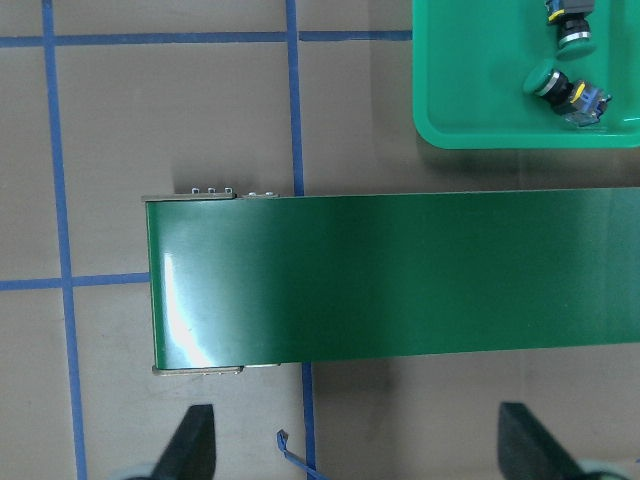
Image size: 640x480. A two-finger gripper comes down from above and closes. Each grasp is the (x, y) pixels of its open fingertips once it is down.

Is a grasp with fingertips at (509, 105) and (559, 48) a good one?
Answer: No

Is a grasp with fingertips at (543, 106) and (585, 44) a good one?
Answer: No

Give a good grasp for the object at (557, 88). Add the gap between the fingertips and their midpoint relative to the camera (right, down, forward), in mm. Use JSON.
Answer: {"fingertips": [[548, 118], [574, 75]], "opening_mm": 52, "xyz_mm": [249, -150, 486]}

